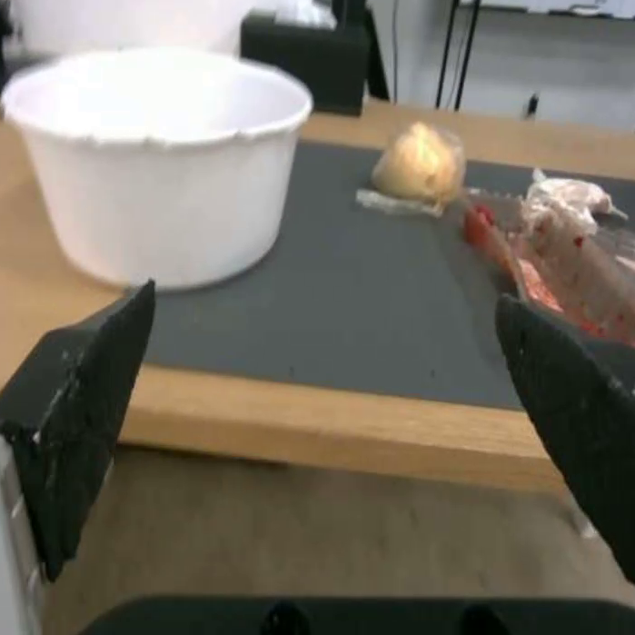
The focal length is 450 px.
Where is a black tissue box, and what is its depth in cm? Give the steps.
Pixel: (327, 59)
Edge pixels: (242, 55), (366, 71)
Size in the image = √((366 − 242)² + (71 − 55)²) = 125 px
Physical size ≈ 19.2 cm
Depth = focal length × physical size / size in the image = 450 × 19.2 / 125 = 69.1 cm
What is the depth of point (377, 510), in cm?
113.1
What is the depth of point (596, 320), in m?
0.329
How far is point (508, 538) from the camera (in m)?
1.103
